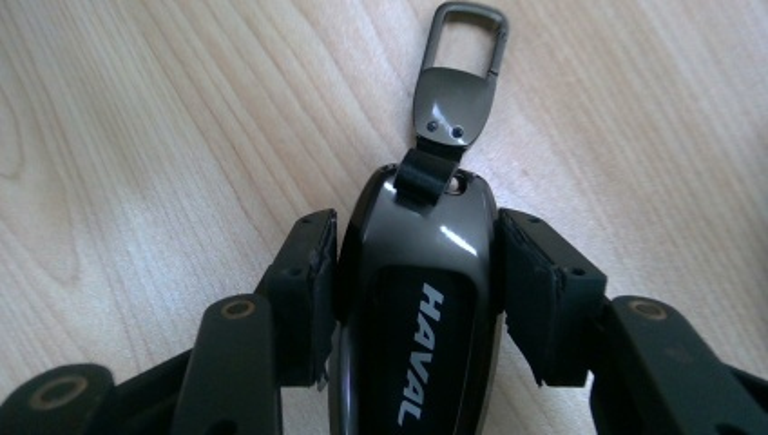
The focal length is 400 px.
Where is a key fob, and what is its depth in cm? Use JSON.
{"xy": [417, 298], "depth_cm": 7.9}
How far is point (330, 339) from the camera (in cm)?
8.4
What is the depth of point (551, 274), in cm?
6.9
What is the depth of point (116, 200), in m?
0.116
